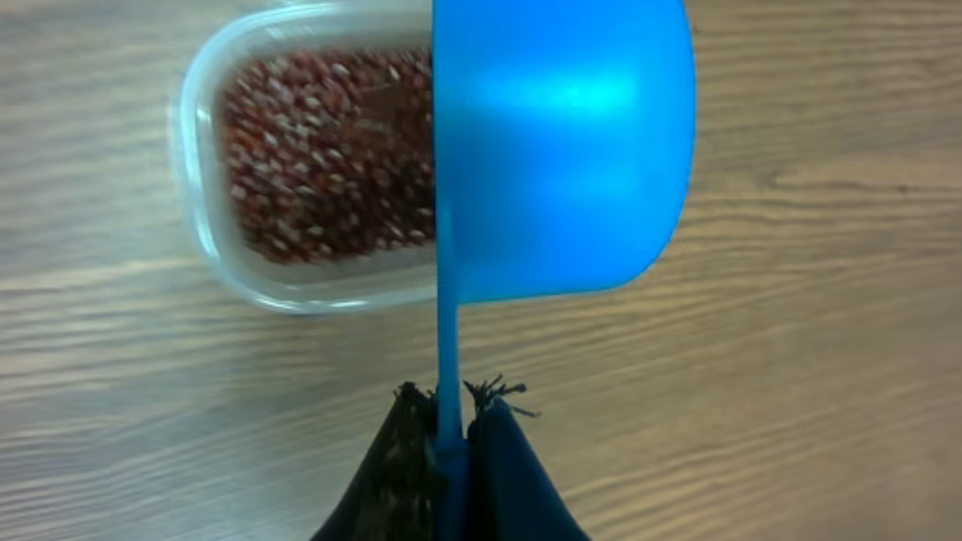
Q1. does the gripper need to shift right to line up with the small blue plastic scoop at (x=559, y=21)
A1. Yes

Q2. Along the gripper's forward direction, how far do the fingertips have left to the small blue plastic scoop at (x=559, y=21) in metres? Number only.
A2. 0.03

